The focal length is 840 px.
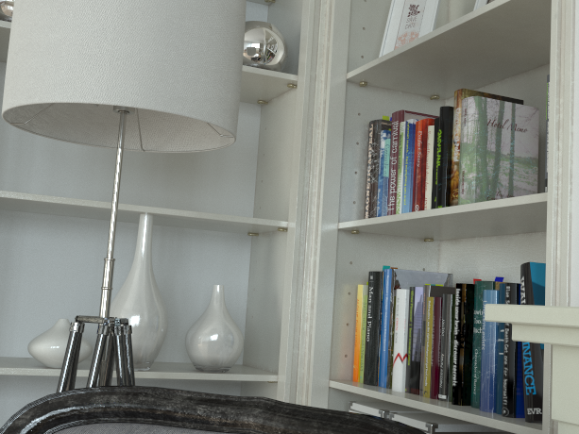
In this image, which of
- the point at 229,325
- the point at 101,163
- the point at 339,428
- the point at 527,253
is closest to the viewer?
the point at 339,428

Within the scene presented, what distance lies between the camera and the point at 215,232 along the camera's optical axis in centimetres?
253

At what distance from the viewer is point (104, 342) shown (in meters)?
1.47

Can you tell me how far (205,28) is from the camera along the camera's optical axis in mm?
1437

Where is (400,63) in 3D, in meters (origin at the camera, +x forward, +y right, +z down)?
(2.08, 0.28, -0.38)

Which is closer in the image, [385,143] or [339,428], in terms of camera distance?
[339,428]

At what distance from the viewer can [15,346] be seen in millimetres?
2281

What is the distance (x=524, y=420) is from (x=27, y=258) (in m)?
1.40

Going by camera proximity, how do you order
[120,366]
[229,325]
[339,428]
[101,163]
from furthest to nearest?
[101,163]
[229,325]
[120,366]
[339,428]

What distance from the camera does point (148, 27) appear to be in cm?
138

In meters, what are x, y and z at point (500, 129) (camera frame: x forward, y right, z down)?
(1.86, 0.47, -0.20)

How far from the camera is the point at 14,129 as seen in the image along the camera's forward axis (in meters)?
2.32

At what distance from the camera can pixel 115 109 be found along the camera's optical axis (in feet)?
5.10

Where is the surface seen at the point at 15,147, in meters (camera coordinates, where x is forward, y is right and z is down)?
(2.31, -0.75, -0.19)

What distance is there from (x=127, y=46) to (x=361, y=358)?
3.66ft

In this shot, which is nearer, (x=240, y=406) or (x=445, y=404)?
(x=240, y=406)

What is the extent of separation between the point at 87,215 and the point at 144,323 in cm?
40

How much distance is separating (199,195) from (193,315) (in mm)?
356

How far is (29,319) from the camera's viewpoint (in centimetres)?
230

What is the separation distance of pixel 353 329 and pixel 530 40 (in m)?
0.87

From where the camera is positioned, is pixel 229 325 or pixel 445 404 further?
pixel 229 325

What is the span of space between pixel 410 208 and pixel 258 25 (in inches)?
26.4

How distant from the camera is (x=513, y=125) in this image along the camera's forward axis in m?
1.87
